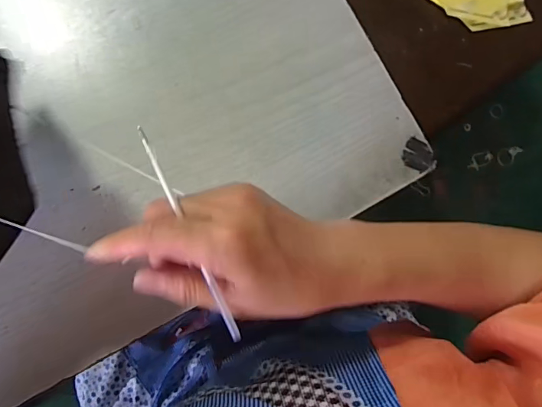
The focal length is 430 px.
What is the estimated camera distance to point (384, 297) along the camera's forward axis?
27.4 cm

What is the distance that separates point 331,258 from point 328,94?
0.614 ft

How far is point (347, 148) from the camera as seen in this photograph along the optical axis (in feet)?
1.269

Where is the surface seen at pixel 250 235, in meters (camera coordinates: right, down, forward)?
(-0.011, 0.016, 0.223)

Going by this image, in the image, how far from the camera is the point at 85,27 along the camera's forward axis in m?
0.367

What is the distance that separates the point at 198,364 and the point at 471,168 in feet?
3.490

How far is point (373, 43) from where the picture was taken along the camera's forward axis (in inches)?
15.91

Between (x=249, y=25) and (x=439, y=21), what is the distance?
0.611 feet

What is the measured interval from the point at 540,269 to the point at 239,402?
0.792 ft

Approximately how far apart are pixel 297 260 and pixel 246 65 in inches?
8.44

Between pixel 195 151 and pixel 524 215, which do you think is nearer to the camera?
pixel 195 151

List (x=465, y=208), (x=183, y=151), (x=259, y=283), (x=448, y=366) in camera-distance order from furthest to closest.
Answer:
1. (x=465, y=208)
2. (x=183, y=151)
3. (x=448, y=366)
4. (x=259, y=283)

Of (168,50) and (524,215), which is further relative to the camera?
(524,215)

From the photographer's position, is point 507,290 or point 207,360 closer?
point 507,290

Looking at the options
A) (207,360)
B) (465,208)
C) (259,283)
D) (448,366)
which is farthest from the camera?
(465,208)

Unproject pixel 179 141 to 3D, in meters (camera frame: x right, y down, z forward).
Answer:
(-0.078, -0.053, 0.368)

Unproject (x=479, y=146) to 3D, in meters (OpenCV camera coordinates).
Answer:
(0.611, -0.167, 1.258)

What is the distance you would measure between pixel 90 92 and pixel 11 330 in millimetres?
200

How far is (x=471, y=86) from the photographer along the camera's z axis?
0.425 metres

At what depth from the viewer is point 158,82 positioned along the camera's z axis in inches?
14.68

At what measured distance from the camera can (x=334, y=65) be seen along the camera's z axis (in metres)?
0.389

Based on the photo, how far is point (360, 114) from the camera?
0.392 metres

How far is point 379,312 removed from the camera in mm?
499
